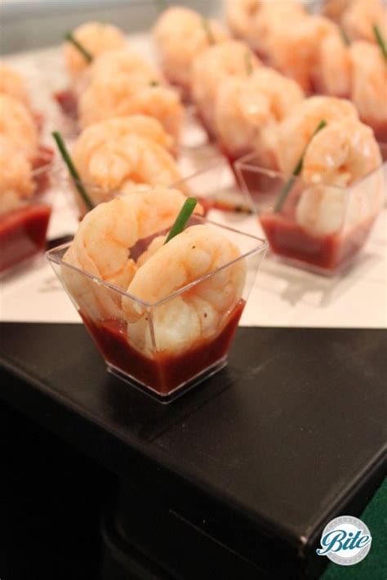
How far is the shrimp cocktail at (158, 287) from me, looking through this camera?
1: 273 mm 2: 501 mm 3: 81 mm 4: 149 mm
-> 1
i need the depth for the shrimp at (116, 246)
1: 280 mm 2: 669 mm 3: 181 mm 4: 433 mm
-> 1
depth from camera for the red cocktail sauce at (161, 362)
1: 286 mm 2: 627 mm
-> 1
